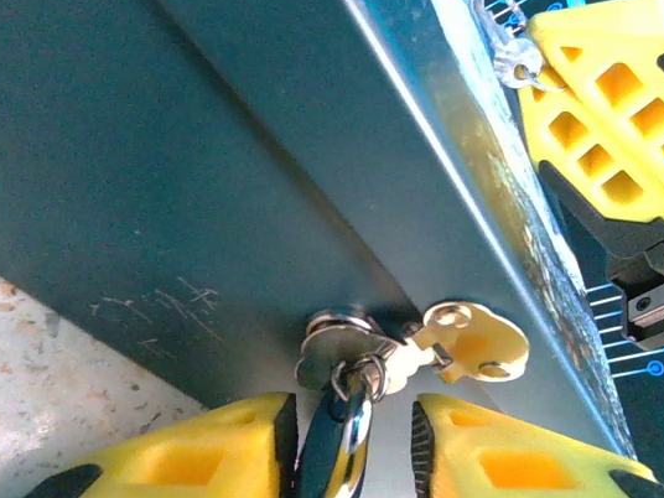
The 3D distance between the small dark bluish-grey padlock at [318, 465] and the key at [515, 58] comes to 117mm.
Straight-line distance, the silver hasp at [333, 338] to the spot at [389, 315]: 10mm.
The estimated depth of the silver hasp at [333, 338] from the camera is 78mm.
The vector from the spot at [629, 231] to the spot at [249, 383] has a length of 117mm.
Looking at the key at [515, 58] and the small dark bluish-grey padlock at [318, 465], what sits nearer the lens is the small dark bluish-grey padlock.
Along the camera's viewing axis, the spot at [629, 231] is 139mm out.
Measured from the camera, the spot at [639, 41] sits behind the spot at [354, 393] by 38mm.
